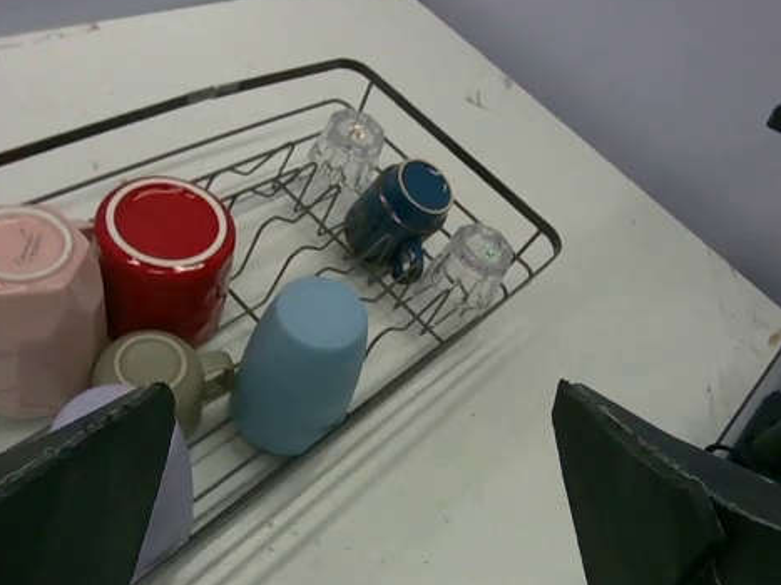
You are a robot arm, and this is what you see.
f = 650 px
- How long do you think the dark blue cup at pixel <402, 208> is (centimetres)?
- 9.5 centimetres or so.
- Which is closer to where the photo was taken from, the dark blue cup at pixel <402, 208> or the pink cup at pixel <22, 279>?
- The pink cup is nearer.
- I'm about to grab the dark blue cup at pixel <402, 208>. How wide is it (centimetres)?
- Roughly 5.6 centimetres.
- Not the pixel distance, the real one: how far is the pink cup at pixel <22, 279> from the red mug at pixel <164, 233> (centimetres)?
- 9.3 centimetres or so.
